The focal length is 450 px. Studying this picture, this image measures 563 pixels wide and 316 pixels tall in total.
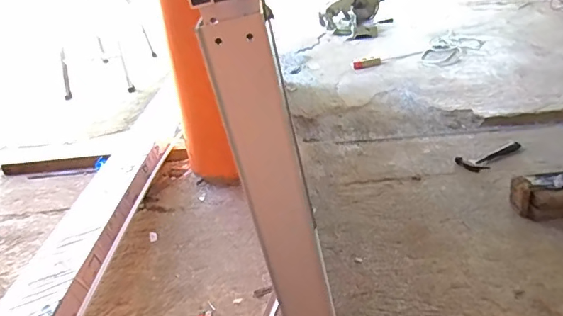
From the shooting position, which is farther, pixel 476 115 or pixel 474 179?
pixel 476 115

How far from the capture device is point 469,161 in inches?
58.82

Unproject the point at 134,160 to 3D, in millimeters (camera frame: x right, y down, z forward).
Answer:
(-459, 8, 1410)

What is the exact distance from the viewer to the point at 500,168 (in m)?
1.458

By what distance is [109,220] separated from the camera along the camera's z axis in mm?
1117

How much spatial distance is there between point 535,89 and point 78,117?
243.4 centimetres

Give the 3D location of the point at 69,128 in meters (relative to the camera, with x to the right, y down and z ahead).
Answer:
(-1.144, -0.159, 2.442)

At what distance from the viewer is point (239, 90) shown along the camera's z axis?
23.8 centimetres

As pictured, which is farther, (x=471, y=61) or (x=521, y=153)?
(x=471, y=61)

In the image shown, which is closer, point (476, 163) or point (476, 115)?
point (476, 163)

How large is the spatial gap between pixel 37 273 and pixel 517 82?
6.829 ft

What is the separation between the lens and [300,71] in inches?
99.69

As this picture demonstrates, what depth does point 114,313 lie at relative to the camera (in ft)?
3.405

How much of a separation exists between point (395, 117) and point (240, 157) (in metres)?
1.746

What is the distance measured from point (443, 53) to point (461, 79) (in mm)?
477

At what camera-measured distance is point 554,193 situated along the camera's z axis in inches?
46.74

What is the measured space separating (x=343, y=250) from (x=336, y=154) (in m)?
0.546

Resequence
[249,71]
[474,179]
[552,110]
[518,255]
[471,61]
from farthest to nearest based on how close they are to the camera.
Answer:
[471,61] > [552,110] > [474,179] > [518,255] > [249,71]

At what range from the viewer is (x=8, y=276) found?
46.88 inches

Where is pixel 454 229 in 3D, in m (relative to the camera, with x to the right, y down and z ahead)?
(0.463, 0.191, 1.211)

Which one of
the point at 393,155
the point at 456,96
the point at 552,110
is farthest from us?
the point at 456,96

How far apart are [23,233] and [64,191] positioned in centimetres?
24.1

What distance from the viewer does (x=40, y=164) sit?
68.20 inches
